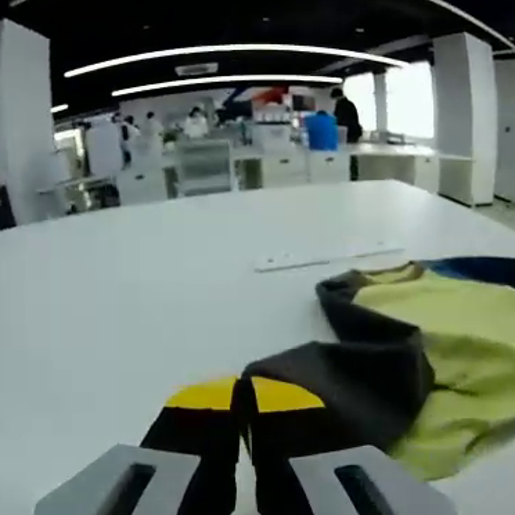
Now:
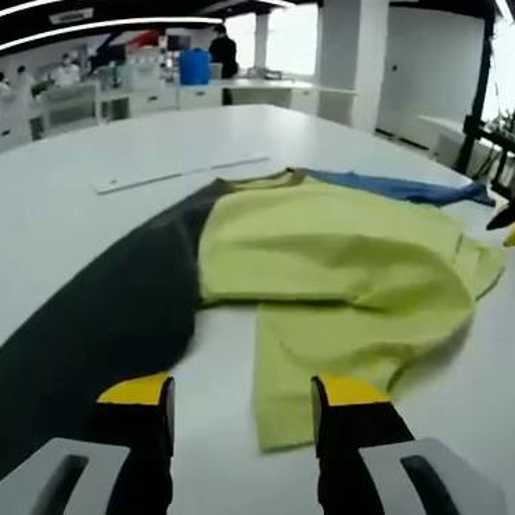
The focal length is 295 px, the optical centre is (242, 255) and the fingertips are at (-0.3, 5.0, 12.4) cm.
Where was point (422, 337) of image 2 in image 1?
[497, 415]
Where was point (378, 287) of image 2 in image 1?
[473, 375]
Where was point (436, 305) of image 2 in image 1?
[511, 391]
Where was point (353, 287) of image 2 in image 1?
[456, 375]
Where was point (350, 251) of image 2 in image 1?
[458, 347]
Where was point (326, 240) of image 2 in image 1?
[439, 336]
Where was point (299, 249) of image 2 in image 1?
[418, 341]
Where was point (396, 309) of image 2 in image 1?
[482, 393]
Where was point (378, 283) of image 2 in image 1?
[473, 372]
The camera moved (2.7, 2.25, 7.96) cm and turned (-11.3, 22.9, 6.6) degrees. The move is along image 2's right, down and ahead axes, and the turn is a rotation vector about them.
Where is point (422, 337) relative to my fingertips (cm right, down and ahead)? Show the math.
In image 1: (497, 415)
Lens distortion: too large to triangulate
Depth ~ 17.2 cm
Right of the camera ~ 12.6 cm
Down from the camera ~ 5.7 cm
From the fingertips = (right, down, depth) - fingertips = (12.6, 5.7, 17.2) - (-0.3, 5.0, 12.4) = (12.9, 0.7, 4.8) cm
Is that point where the fingertips would close? no
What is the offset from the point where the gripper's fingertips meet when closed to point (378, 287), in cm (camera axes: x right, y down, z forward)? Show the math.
In image 1: (473, 375)
Lens distortion: too large to triangulate
Depth ~ 20.4 cm
Right of the camera ~ 10.3 cm
Down from the camera ~ 2.4 cm
From the fingertips = (right, down, depth) - fingertips = (10.3, 2.4, 20.4) - (-0.3, 5.0, 12.4) = (10.6, -2.6, 8.0) cm
Is that point where the fingertips would close? no
